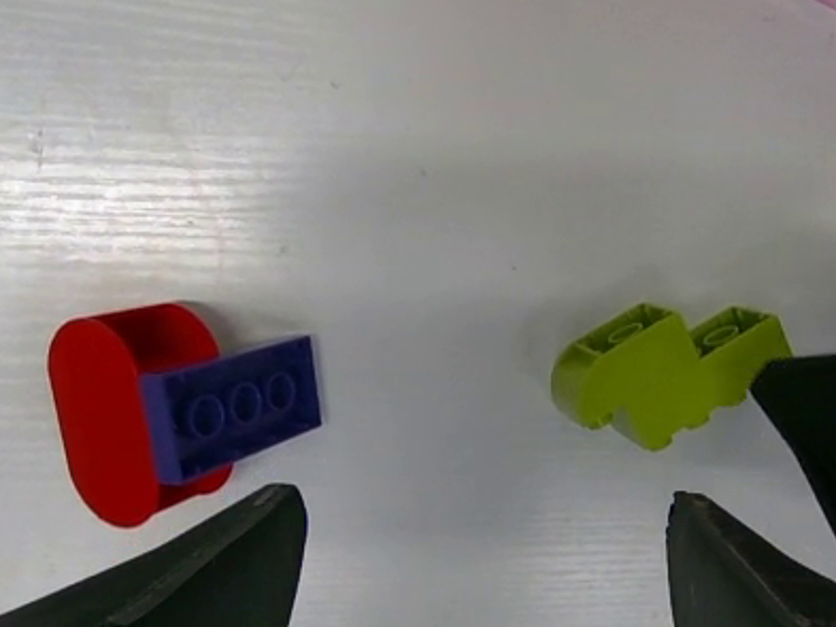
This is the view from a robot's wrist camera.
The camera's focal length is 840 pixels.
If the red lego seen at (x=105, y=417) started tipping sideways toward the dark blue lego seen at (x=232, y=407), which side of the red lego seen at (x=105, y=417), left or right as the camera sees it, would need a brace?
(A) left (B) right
B
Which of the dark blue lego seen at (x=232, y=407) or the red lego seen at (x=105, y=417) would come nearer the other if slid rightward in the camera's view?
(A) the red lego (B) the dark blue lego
A
